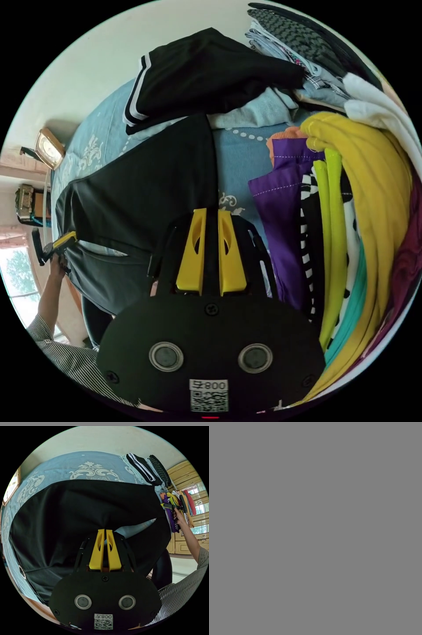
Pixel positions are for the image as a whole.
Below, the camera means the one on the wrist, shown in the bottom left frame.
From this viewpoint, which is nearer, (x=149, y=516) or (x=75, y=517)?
(x=75, y=517)

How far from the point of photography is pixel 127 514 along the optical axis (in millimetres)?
271

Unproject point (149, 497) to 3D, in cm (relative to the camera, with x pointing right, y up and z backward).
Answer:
(36.4, 28.0, -37.2)

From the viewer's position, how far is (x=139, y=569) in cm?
27.6

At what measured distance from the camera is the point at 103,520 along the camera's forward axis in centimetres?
23.2

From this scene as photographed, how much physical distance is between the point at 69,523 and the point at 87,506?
3.84 inches

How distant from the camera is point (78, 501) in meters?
0.227

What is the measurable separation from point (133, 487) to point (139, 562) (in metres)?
0.476

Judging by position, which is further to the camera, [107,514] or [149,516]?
[149,516]

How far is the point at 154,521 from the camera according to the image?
0.367 metres

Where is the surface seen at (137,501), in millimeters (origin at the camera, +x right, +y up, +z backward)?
(192, 187, -311)

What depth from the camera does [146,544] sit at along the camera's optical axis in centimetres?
30.4

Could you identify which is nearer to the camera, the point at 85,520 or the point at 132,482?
the point at 85,520

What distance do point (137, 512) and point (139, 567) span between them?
30.1 cm

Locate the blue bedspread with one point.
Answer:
(65, 467)

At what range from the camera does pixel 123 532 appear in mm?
269

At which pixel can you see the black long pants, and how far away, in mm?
(87, 508), 232 mm

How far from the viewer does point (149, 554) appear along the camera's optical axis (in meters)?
0.309

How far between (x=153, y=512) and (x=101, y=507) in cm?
40.0
